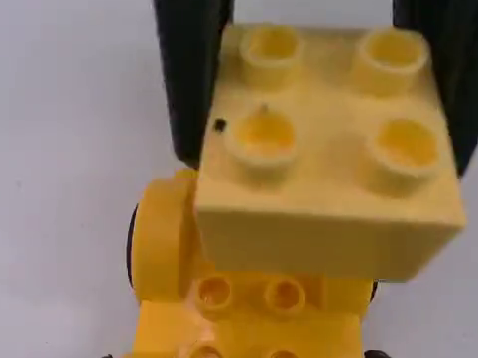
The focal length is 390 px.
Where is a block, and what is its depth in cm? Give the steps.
Position in the image: (330, 232)
Opposite edges: (204, 141), (453, 159)
Apparent size = √((453 - 204)² + (159 - 141)²) = 250 px
True size ≈ 3.3 cm
Depth = focal length × true size / apparent size = 390 × 3.3 / 250 = 5.1 cm
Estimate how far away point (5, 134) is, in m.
0.158
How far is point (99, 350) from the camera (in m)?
0.110
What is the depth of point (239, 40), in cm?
6.1
